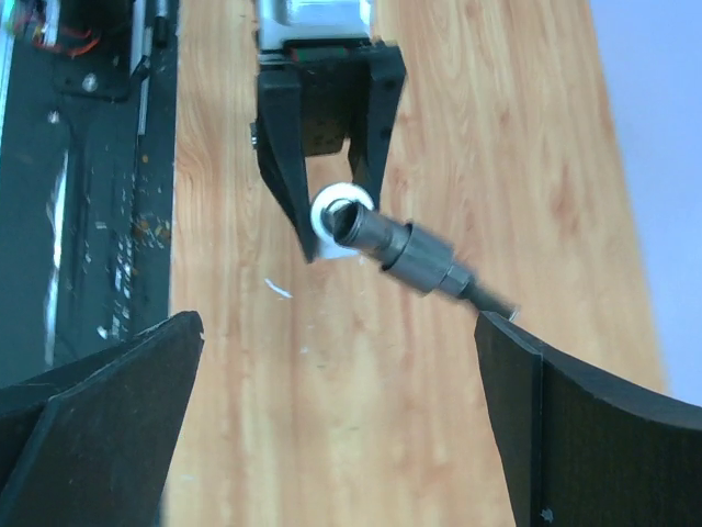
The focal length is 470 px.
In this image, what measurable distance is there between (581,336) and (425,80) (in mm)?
424

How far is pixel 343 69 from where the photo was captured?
258 millimetres

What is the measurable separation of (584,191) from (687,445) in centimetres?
76.2

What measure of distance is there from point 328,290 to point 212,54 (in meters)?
0.309

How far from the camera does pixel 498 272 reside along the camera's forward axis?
0.632 metres

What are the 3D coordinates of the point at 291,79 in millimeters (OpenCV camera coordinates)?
(-31, -96, 246)

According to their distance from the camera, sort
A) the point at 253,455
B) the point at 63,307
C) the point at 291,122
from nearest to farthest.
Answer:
the point at 291,122 → the point at 63,307 → the point at 253,455

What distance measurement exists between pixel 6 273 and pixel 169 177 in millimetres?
176

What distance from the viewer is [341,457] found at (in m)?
0.501

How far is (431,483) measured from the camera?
0.530 meters

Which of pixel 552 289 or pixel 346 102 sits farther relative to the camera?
pixel 552 289

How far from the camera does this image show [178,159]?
51.1 cm

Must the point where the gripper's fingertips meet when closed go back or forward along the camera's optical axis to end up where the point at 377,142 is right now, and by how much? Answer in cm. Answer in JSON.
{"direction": "forward", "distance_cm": 13.6}

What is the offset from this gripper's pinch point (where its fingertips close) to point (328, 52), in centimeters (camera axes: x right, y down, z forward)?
(-0.8, -13.2, 10.4)

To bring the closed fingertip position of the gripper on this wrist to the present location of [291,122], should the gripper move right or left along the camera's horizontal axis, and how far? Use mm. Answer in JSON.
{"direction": "left", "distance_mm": 29}

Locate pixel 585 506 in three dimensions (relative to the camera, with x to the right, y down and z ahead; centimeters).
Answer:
(3.9, 4.1, 7.8)

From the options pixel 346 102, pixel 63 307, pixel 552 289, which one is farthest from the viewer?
pixel 552 289

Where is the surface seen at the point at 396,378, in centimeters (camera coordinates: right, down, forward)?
(5.3, 13.2, 54.4)

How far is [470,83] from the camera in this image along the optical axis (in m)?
0.693

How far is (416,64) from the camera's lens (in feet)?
2.180

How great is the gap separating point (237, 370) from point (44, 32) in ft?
1.318

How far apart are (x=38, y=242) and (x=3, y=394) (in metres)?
0.426

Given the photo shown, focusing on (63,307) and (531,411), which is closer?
(531,411)

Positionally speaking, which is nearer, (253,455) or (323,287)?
(253,455)

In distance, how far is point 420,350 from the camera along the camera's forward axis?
22.15 inches

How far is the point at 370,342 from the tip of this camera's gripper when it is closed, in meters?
0.401

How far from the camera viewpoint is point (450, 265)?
0.697 feet
